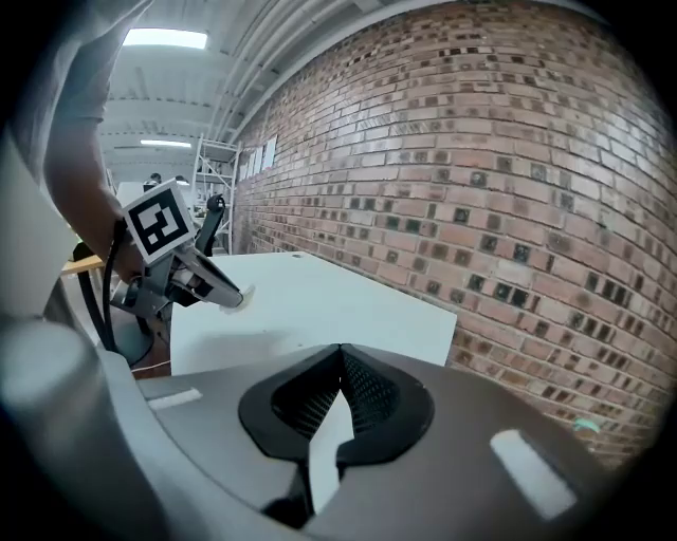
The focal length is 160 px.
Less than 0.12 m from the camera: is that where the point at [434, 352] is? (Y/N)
N
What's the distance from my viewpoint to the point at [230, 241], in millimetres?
approx. 2256 mm
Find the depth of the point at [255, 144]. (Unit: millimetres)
approx. 1448 mm
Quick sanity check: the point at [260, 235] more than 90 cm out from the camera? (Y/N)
Y
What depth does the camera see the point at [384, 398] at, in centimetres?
approx. 6.2 cm
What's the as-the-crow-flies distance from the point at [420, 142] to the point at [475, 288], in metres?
approx. 0.511 m
